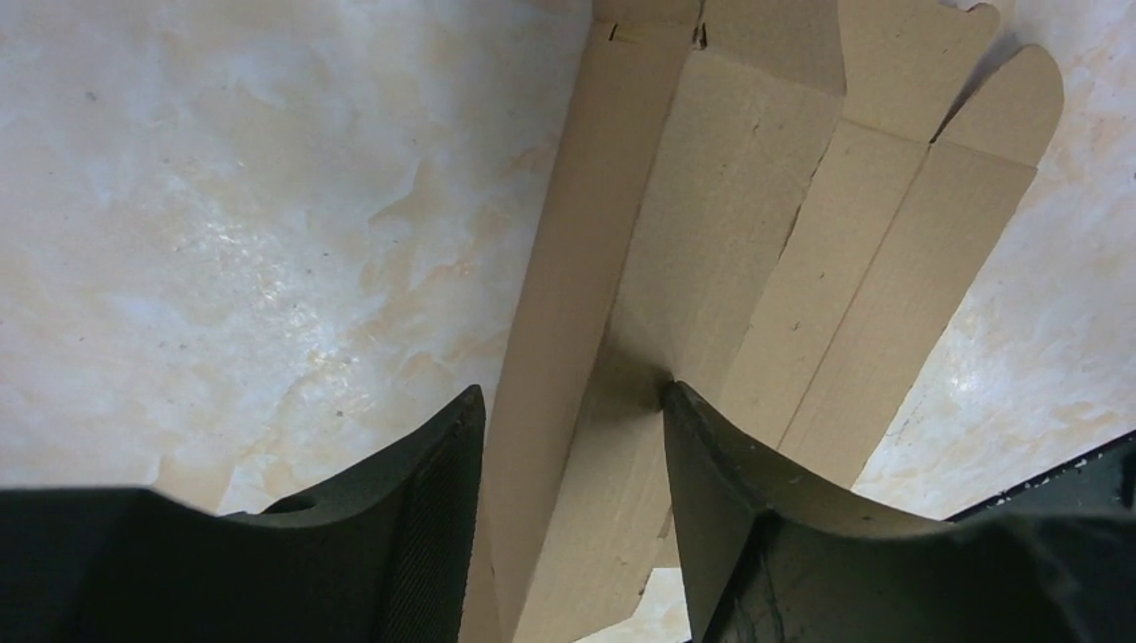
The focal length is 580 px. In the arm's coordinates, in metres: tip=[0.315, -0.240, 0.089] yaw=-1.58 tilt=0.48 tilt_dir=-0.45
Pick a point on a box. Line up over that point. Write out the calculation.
Box: at (749, 241)
Going straight down, the gripper lands at: (577, 396)
Error right in the image ≈ 0.038 m
Error up in the image ≈ 0.041 m
Image right, in the arm's axes = (cos(yaw), sin(yaw)) = (cos(-1.58), sin(-1.58)) = (-0.009, -1.000)
Image up, in the arm's axes = (-sin(yaw), cos(yaw)) = (1.000, -0.009)
Move = error right × image right + error up × image up = 0.038 × (-0.009, -1.000) + 0.041 × (1.000, -0.009) = (0.041, -0.038) m
Goal = tip + move = (0.315, -0.240) + (0.041, -0.038) = (0.356, -0.278) m
Distance to move = √(0.041² + (-0.038)²) = 0.056 m
Lined up to begin with (within 0.02 m)? 0.056 ≥ 0.02, so no
